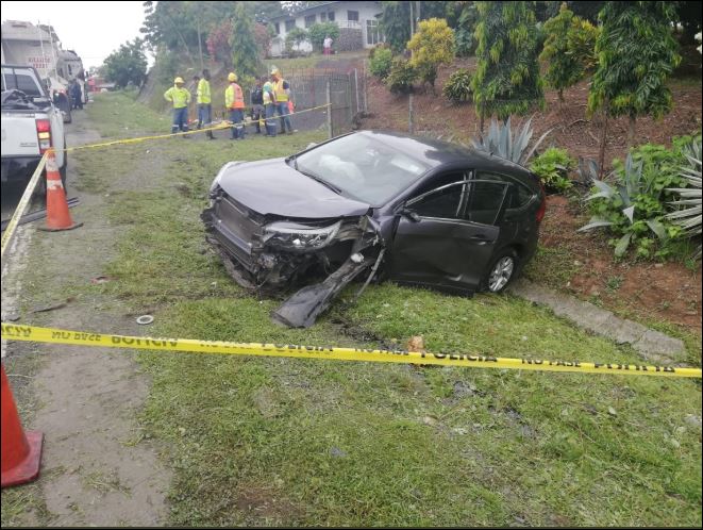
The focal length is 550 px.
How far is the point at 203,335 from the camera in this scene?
429cm

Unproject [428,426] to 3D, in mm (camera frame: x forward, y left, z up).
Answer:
(3373, -466, -980)

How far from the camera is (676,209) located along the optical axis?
3854 millimetres

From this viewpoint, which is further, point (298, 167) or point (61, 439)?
point (298, 167)

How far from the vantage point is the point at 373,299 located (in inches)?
193

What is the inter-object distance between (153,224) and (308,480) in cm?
512

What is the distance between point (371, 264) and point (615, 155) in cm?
476

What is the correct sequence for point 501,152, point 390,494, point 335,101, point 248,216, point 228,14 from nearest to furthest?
1. point 390,494
2. point 248,216
3. point 501,152
4. point 335,101
5. point 228,14

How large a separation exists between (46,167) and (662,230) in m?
6.59

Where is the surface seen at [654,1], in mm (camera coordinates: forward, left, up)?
(3986, -2178, 1892)

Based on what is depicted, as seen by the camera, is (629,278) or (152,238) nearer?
(629,278)

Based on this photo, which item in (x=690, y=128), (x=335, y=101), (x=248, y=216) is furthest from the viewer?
(x=335, y=101)

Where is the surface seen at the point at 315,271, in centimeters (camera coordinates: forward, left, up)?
(499, 33, -6)

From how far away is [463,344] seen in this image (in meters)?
4.38

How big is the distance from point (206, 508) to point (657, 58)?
5579 mm

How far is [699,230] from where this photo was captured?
8.68ft

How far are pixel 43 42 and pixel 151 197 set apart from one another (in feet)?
9.94

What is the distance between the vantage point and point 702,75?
11.1 ft

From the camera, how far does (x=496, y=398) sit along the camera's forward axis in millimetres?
3727

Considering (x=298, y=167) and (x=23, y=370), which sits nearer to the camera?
(x=23, y=370)

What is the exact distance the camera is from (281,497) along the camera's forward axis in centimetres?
274

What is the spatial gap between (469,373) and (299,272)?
1.68 meters

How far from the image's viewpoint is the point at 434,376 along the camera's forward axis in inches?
156
